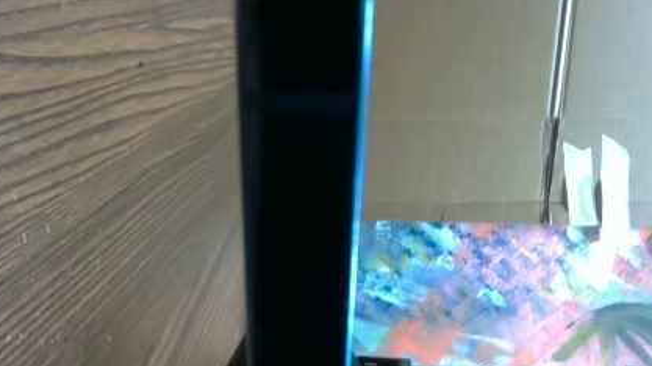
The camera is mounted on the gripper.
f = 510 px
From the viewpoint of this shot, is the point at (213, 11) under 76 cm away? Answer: yes
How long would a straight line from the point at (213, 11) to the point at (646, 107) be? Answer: Just about 88.9 cm.
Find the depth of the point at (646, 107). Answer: Close to 95.1 cm.
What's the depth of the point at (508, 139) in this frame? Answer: Roughly 100.1 cm from the viewpoint.
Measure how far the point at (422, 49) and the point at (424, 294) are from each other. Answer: Around 54.3 cm.
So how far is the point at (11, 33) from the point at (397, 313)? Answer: Estimated: 111.2 cm.
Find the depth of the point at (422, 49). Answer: Looks like 95.9 cm.
